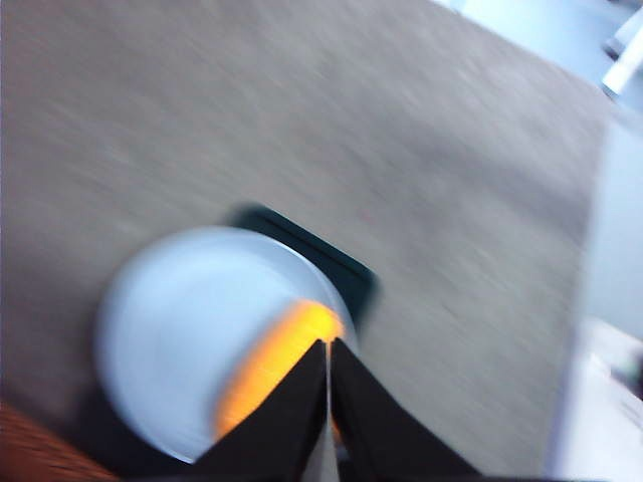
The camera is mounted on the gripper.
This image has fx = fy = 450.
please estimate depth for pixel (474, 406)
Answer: 43.4 cm
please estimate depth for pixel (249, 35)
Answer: 65.4 cm
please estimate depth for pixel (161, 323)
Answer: 40.8 cm
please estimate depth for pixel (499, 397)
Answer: 44.4 cm
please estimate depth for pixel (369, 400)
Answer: 8.7 cm
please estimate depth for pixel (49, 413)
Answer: 35.9 cm
